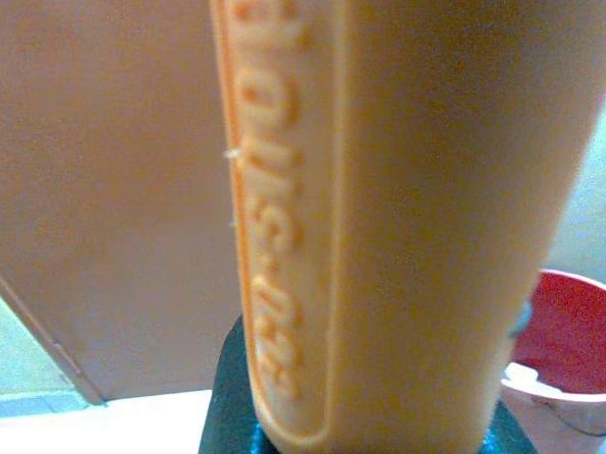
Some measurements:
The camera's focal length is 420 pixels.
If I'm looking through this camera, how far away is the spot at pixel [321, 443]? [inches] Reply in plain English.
Relative to the camera, the spot at pixel [321, 443] sits at a depth of 2.5 in.
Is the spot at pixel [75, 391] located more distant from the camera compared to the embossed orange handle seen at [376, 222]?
Yes
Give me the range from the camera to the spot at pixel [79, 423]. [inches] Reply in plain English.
Measured from the camera, the spot at pixel [79, 423] is 35.1 in away.
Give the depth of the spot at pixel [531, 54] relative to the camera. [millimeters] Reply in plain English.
From the lens, the spot at pixel [531, 54] is about 41 mm away.
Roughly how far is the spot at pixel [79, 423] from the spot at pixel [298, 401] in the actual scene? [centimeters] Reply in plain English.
Measured in 3D, the distance from the spot at pixel [79, 423] to the spot at pixel [298, 401] is 104.2 cm.
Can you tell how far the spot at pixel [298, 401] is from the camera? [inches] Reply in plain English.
Relative to the camera, the spot at pixel [298, 401] sits at a depth of 2.5 in.
